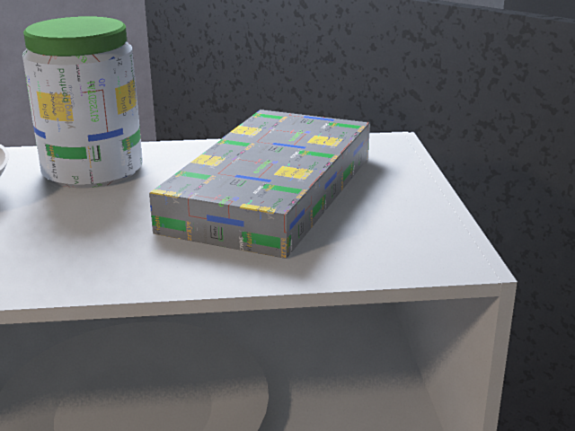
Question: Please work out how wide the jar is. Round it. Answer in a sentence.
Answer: I'd put it at 8cm.

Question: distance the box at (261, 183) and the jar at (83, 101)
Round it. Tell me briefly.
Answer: 16cm or so.

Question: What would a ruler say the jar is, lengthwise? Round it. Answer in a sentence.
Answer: My estimate is 14cm.

